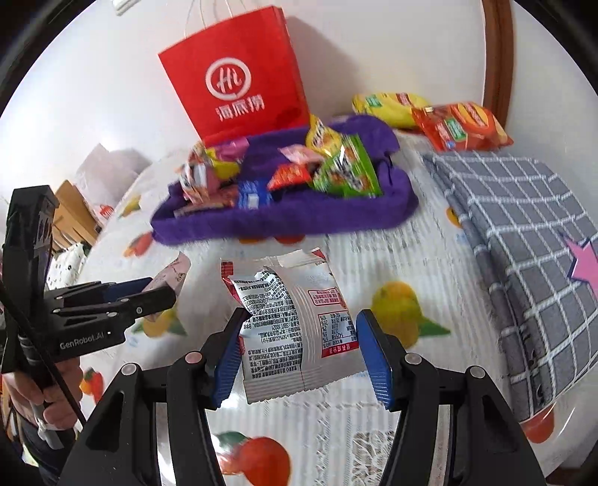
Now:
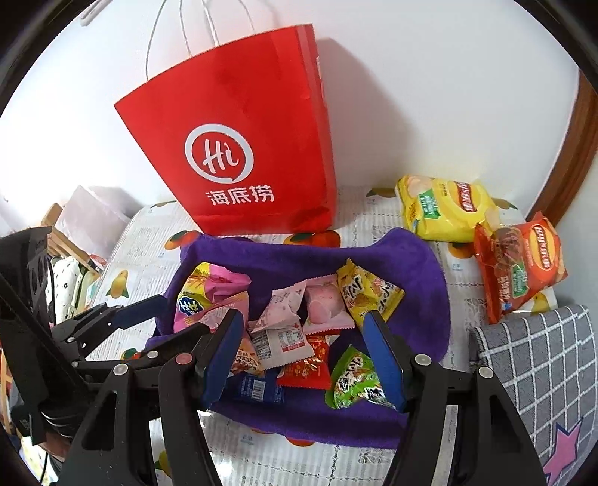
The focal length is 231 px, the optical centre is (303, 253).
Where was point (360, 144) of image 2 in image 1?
[322, 81]
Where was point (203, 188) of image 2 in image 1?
[214, 106]
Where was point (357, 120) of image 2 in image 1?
[317, 64]
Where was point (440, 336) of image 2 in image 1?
[391, 145]
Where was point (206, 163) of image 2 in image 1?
[219, 86]
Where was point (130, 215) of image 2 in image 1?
[139, 172]
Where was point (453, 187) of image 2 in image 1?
[392, 94]
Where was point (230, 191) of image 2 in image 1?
[234, 104]
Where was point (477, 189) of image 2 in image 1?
[414, 96]
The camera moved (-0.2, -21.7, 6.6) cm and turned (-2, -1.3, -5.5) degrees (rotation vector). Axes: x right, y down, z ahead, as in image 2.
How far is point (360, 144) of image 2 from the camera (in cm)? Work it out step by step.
Match in image 1: (322, 81)
Lens distortion: too large to triangulate
Depth ≈ 31.7 cm
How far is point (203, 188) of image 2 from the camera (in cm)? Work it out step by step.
Match in image 1: (214, 106)
Lens distortion: too large to triangulate
Depth ≈ 27.3 cm
